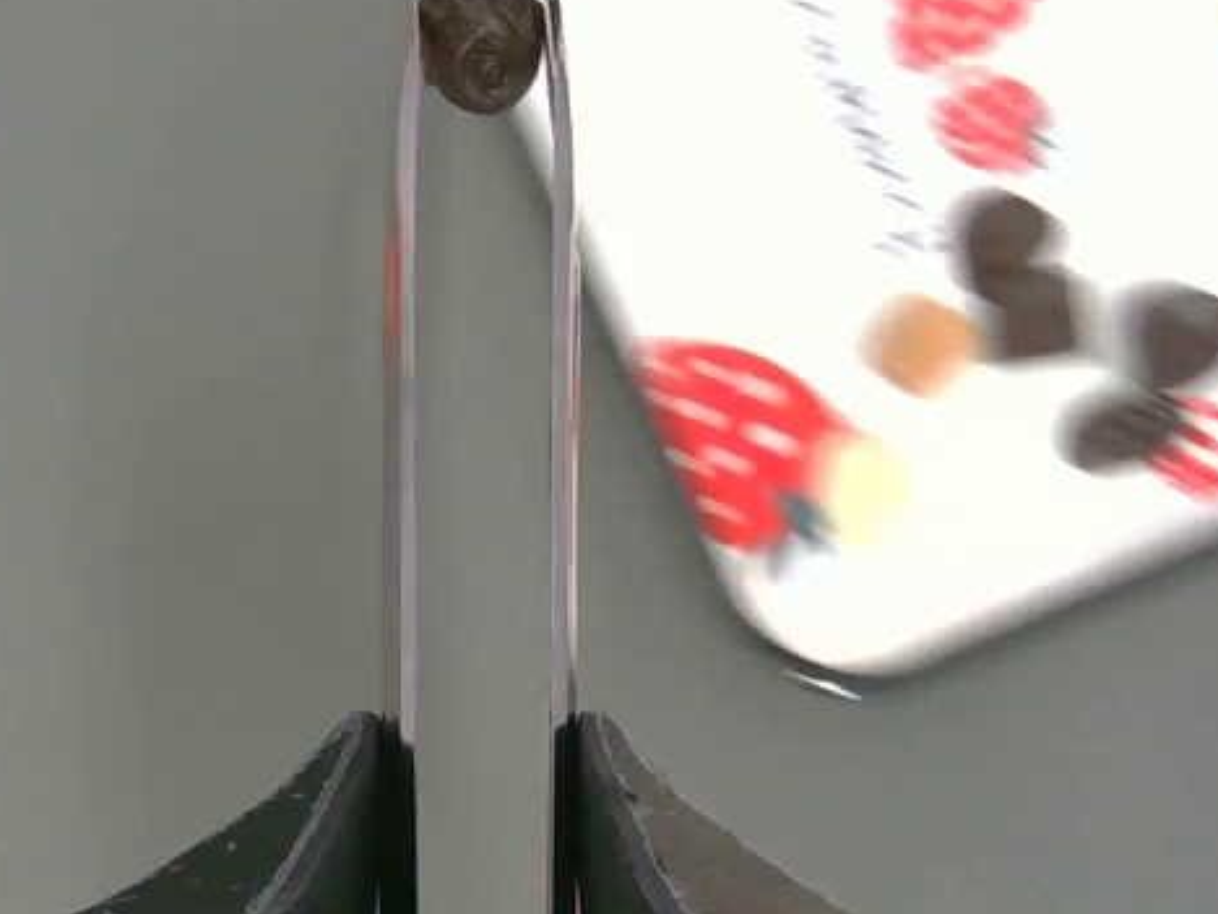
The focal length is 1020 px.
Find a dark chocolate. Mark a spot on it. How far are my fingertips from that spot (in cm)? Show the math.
Where the fingertips would meet: at (481, 733), depth ≈ 14.9 cm
Dark chocolate: at (1117, 430), depth ≈ 31.2 cm
Ahead = object depth − fingertip depth = 31.2 − 14.9 = 16.3 cm
Right of the fingertips ≈ 19.2 cm
Down from the fingertips ≈ -7.1 cm
Total distance = √(ahead² + right² + down²) = √(16.3² + 19.2² + (-7.1)²) = 26.2 cm
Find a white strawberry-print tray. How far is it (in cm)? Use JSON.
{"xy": [805, 128], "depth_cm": 32.5}
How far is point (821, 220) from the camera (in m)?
0.324
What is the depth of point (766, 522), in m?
0.322
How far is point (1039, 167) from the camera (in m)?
0.320
